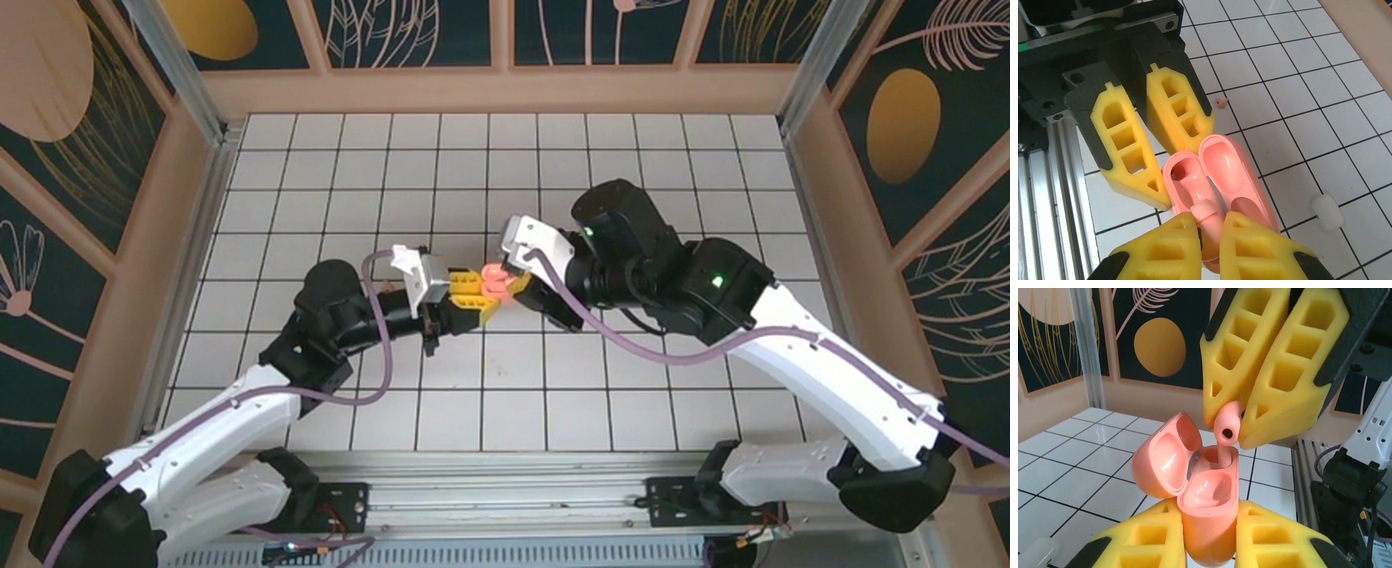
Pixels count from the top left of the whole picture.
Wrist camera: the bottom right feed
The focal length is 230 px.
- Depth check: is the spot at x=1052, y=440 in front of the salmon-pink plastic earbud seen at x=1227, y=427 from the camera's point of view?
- No.
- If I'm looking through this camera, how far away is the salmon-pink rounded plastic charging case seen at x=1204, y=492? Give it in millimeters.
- Approximately 89 mm.
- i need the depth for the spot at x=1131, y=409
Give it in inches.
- Approximately 34 in.
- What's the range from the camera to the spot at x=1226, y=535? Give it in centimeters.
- Approximately 8 cm.
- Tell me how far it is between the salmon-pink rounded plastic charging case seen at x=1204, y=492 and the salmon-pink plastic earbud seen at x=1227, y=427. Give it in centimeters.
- Approximately 3 cm.
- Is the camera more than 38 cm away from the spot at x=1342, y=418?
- Yes.
